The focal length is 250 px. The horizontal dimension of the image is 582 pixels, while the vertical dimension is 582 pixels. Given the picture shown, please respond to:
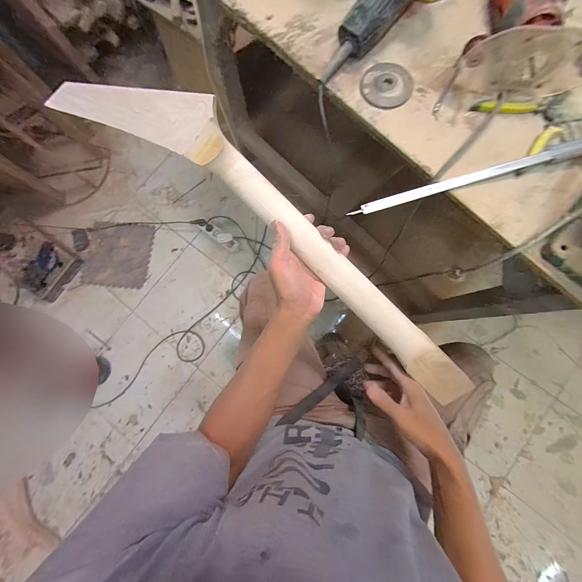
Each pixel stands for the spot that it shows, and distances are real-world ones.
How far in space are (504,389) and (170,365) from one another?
1.347 metres

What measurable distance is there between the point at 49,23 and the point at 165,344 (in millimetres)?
1380

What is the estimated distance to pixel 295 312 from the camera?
32.5cm

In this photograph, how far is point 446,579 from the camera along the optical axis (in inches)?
8.37

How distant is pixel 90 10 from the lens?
3.475 feet

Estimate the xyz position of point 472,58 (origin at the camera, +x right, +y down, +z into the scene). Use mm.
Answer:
(282, -361, 387)

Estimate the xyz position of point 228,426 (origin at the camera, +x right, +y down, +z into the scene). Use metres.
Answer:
(-0.082, 0.178, 0.327)

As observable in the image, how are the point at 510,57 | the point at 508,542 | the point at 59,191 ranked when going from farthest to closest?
the point at 59,191, the point at 508,542, the point at 510,57

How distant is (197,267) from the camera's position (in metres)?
1.135

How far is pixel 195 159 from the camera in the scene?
310 mm

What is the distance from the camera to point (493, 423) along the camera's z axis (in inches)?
37.89

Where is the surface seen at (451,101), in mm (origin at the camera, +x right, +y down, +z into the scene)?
(271, -320, 421)

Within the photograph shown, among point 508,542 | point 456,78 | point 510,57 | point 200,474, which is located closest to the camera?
point 200,474

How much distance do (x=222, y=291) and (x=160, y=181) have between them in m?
0.612

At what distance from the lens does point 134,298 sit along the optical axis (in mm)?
1132

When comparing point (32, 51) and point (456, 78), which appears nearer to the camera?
point (456, 78)

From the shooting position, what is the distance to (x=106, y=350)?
109.3 centimetres

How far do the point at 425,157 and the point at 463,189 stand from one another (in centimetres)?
7.9

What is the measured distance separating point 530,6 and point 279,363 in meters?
0.628

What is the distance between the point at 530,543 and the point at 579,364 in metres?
0.672

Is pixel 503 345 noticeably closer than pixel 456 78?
No

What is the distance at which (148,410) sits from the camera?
104.2 cm

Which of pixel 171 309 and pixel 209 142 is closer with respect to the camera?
pixel 209 142
